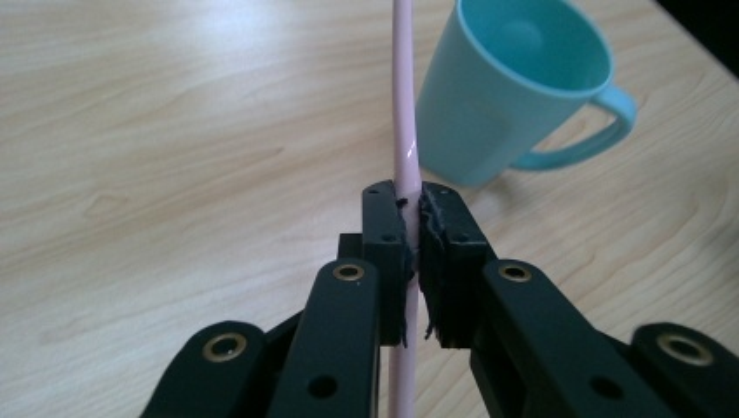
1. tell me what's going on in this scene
a black two-fingered gripper is pinching a slim pinkish stick. behind it there's a light blue-green mug on a pale wood-grain surface, and the top right corner is dark.
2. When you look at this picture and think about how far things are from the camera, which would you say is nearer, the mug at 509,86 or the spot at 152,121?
mug at 509,86
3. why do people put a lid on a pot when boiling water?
it traps the heat so the water boils faster.
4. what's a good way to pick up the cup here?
grab it by the handle and keep it upright in case there's anything inside.
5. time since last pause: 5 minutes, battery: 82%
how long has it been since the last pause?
5 minutes
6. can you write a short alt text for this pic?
a black gripper holds a thin, pale rod above a wood-grain table with a cup nearby.
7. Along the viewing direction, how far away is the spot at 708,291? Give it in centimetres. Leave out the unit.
27.5
